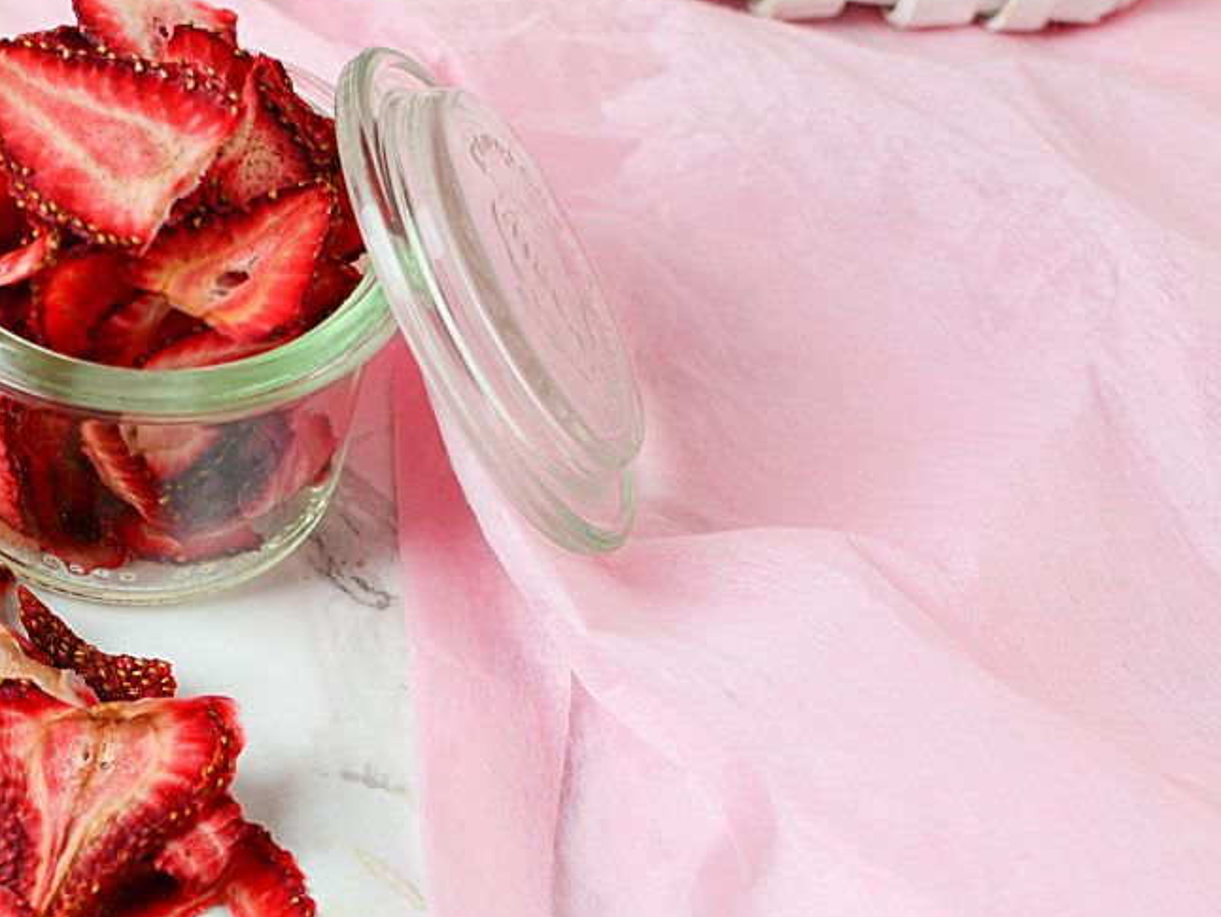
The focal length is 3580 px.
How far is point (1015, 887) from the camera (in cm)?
53.7
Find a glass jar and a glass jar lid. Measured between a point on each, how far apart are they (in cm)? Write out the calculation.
Glass jar: at (135, 437), depth ≈ 57.5 cm
Glass jar lid: at (494, 295), depth ≈ 56.1 cm
Offset across the image ≈ 6.1 cm
Depth offset = 57.5 - 56.1 = 1.4 cm
Distance = √(offset across the image² + depth offset²) = √(6.1² + 1.4²) = 6.3 cm
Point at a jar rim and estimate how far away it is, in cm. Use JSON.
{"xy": [118, 380], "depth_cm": 56.1}
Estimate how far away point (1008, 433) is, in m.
0.617
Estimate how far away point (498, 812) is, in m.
0.576
